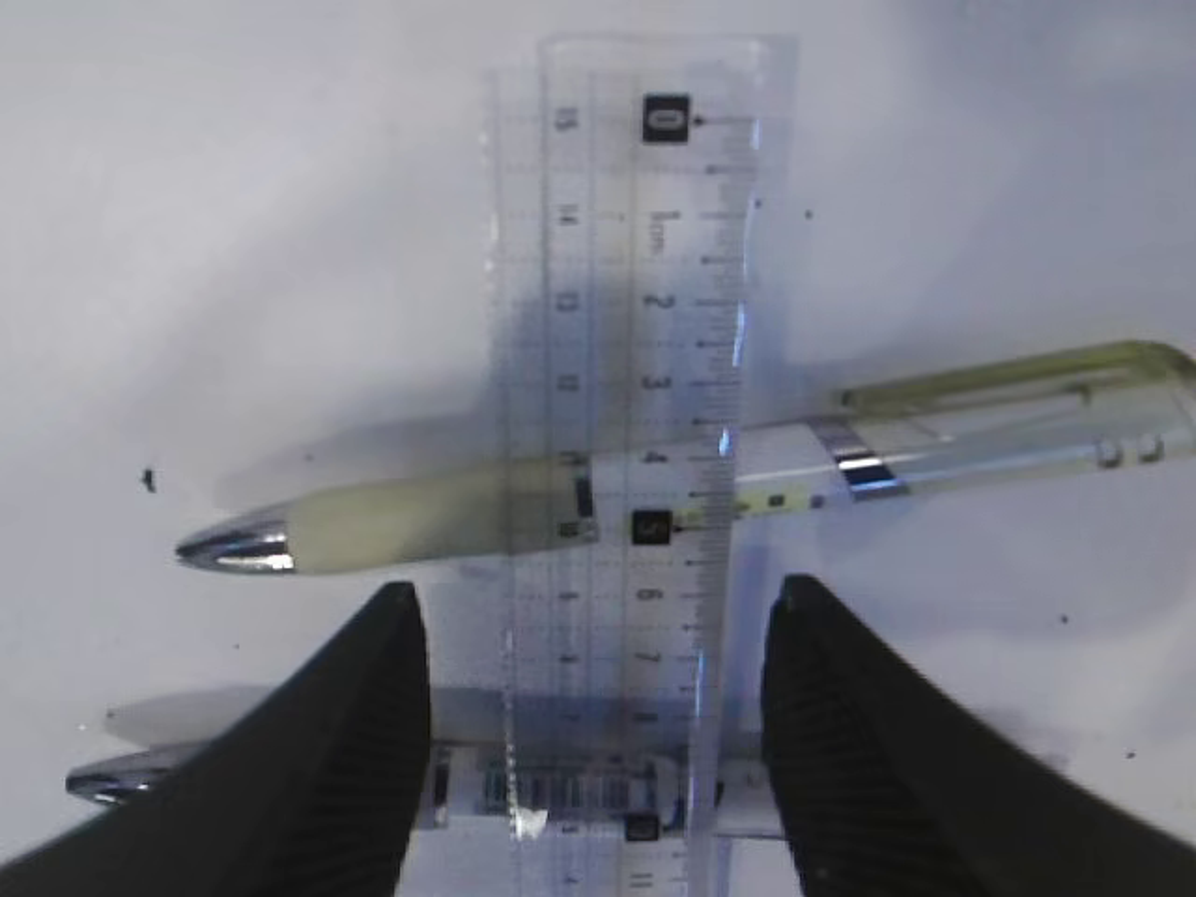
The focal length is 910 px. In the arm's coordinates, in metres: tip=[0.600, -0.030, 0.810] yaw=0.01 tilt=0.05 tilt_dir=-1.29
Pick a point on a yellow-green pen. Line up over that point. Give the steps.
Yellow-green pen: at (468, 516)
Where the gripper would land: (591, 598)
Offset right in the image ≈ -0.016 m
Offset up in the image ≈ 0.011 m
Image right, in the arm's axes = (cos(yaw), sin(yaw)) = (cos(0.01), sin(0.01)) = (1.000, 0.010)
Image up, in the arm's axes = (-sin(yaw), cos(yaw)) = (-0.010, 1.000)
Move = offset right × image right + offset up × image up = -0.016 × (1.000, 0.010) + 0.011 × (-0.010, 1.000) = (-0.016, 0.011) m
Target = tip + move = (0.600, -0.030) + (-0.016, 0.011) = (0.584, -0.019) m
Distance to move = √((-0.016)² + 0.011²) = 0.019 m
Lined up to begin with (within 0.02 m)? 0.019 < 0.02, so yes
